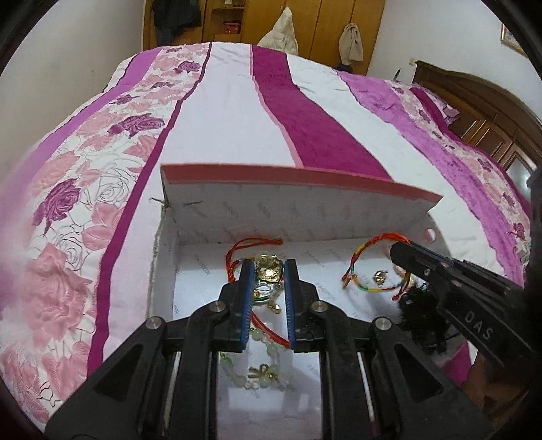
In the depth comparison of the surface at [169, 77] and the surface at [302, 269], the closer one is the surface at [302, 269].
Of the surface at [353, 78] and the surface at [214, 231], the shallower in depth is the surface at [214, 231].
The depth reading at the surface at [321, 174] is 139 mm.
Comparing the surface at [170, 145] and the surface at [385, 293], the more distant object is the surface at [170, 145].
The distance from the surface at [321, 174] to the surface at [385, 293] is 138 mm.
